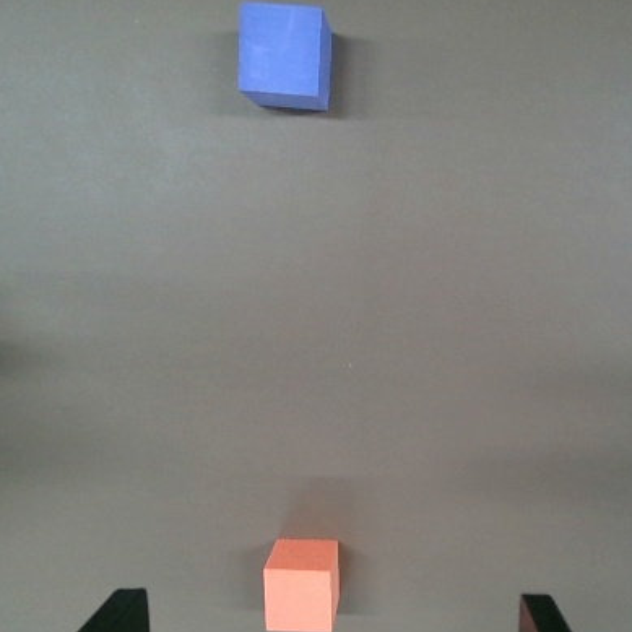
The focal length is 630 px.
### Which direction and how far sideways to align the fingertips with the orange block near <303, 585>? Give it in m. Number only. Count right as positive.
-0.056

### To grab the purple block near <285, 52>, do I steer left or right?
left

